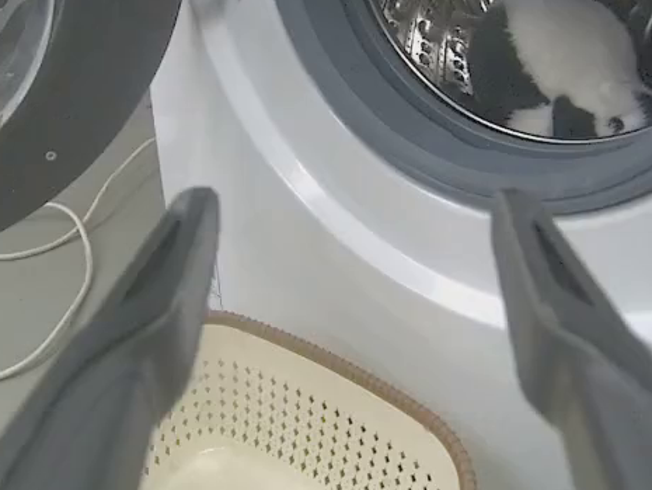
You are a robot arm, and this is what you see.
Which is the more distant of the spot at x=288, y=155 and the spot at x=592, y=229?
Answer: the spot at x=288, y=155
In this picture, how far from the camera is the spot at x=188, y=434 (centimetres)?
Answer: 66 centimeters
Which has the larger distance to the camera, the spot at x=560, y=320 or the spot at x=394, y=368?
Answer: the spot at x=394, y=368
